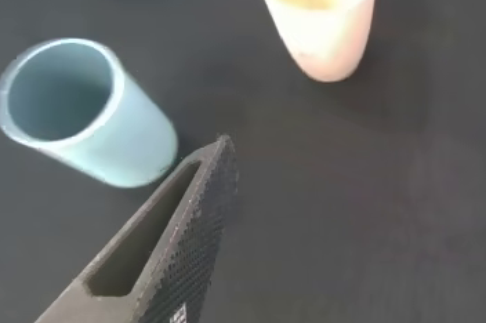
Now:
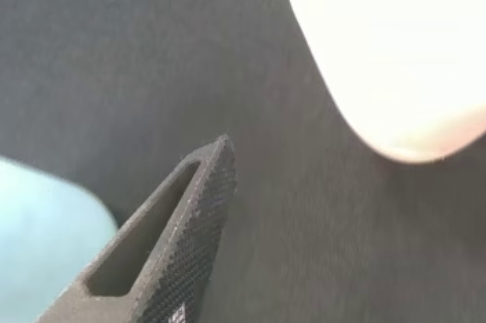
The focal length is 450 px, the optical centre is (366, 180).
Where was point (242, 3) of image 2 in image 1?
[230, 8]
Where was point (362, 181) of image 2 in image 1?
[306, 92]
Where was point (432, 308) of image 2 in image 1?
[350, 149]
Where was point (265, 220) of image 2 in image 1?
[256, 117]
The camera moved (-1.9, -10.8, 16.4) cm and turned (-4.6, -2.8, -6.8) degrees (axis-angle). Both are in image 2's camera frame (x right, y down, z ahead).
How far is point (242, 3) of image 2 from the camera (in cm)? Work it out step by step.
Same point in image 1: (230, 8)
Lens distortion: small
Corrected for the turn = (230, 8) rotated by (4.6, 2.8, 6.8) degrees = (273, -46)
Parallax in y = -46 − 3 = -49 px
Pixels from centre = -46 − 180 = -226 px
Depth = (focal length × move down − pixels from centre × move ahead) ÷ parallax = (450 × (-10.8) − (-226) × 16.4) ÷ (-49) = (-4860 − (-3706.4)) ÷ (-49) = -1153.6 ÷ (-49) = 23.5 cm
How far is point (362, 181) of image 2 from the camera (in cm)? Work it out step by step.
Same point in image 1: (306, 92)
Lens distortion: small
Corrected for the turn = (306, 92) rotated by (4.6, 2.8, 6.8) degrees = (340, 49)
Parallax in y = 49 − 181 = -132 px
Pixels from centre = 49 − 180 = -131 px
Depth = (focal length × move down − pixels from centre × move ahead) ÷ parallax = (450 × (-10.8) − (-131) × 16.4) ÷ (-132) = (-4860 − (-2148.4)) ÷ (-132) = -2711.6 ÷ (-132) = 20.5 cm
